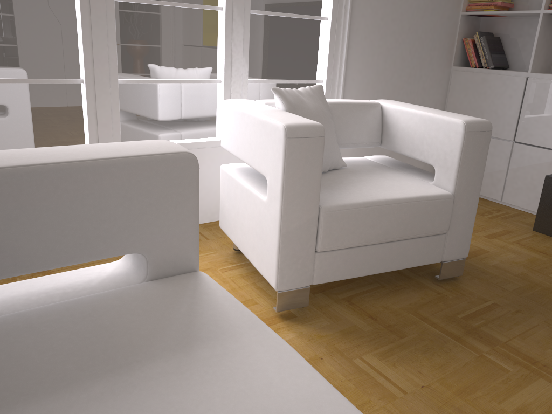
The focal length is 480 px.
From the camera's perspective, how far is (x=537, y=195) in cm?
355

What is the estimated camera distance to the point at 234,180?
93.2 inches

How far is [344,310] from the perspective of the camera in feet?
7.06

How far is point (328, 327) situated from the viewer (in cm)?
201

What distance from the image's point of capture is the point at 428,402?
161 centimetres

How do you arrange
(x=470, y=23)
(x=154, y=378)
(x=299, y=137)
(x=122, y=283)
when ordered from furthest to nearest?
1. (x=470, y=23)
2. (x=299, y=137)
3. (x=122, y=283)
4. (x=154, y=378)

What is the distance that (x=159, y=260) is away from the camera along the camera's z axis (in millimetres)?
1275

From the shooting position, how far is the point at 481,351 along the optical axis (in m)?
1.91

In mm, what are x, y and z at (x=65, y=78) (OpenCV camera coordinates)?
(-1066, -598, 2420)

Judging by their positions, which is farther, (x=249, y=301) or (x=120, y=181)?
(x=249, y=301)

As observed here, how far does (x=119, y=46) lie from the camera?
2522mm

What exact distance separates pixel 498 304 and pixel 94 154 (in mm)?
1973

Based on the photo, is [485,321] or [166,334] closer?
[166,334]

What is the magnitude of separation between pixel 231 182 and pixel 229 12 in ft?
3.48

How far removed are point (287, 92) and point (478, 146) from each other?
94cm

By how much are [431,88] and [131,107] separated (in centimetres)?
249

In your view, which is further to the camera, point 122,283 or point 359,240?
point 359,240

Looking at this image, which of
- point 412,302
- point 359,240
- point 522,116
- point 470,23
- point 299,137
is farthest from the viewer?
point 470,23

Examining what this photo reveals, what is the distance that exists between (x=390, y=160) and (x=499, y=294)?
3.14ft

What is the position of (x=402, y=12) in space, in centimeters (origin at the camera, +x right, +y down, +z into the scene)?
(93, -136, 353)

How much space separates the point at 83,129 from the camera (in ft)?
8.33

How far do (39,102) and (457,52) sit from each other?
3224mm

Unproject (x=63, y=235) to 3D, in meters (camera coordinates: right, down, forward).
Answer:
(-0.49, 0.09, 1.11)
